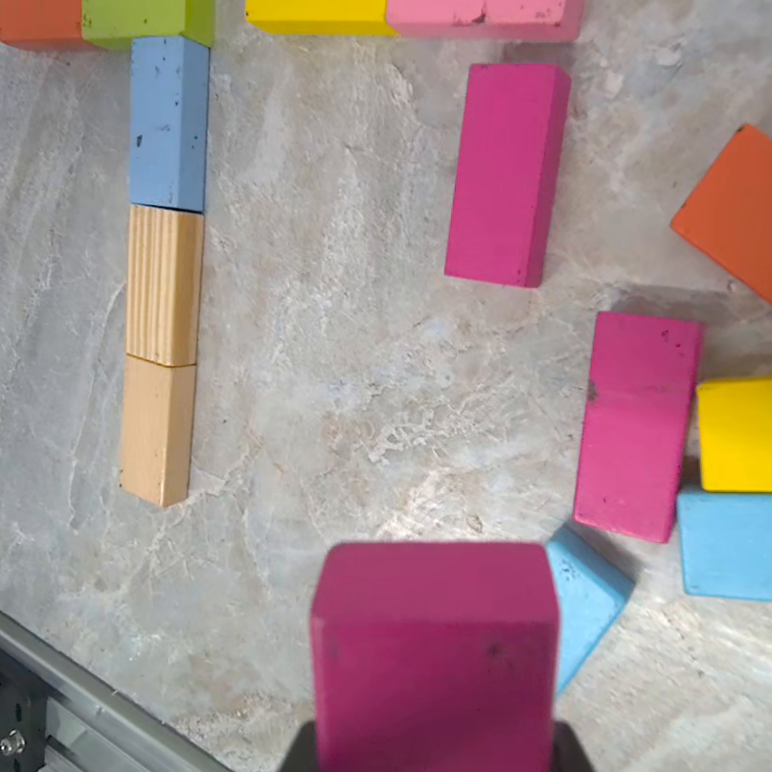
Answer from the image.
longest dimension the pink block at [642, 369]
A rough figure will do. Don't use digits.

sixty millimetres

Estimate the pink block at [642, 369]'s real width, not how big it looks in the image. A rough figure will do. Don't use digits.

twenty-nine millimetres

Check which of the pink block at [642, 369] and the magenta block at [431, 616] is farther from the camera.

the pink block

